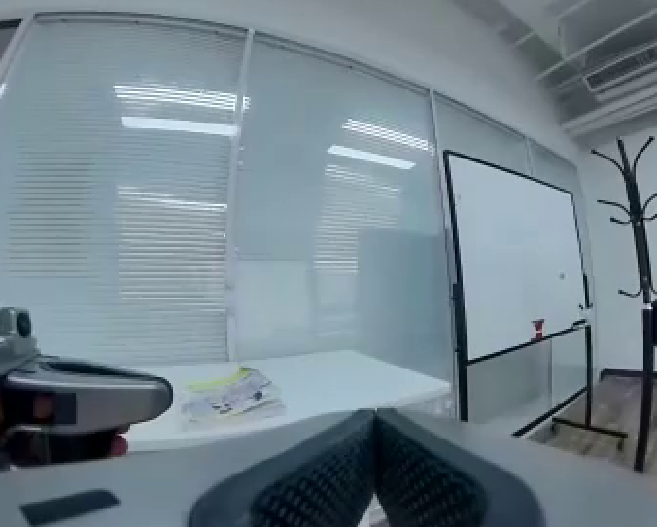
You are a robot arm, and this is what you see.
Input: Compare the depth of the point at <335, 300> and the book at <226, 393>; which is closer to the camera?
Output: book at <226, 393>
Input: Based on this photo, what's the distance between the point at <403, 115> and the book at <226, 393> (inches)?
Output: 60.6
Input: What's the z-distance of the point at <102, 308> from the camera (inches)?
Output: 35.9
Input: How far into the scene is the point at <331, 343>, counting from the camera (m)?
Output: 1.183
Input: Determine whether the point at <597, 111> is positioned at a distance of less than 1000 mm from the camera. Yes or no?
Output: no
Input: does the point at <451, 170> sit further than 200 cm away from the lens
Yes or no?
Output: no
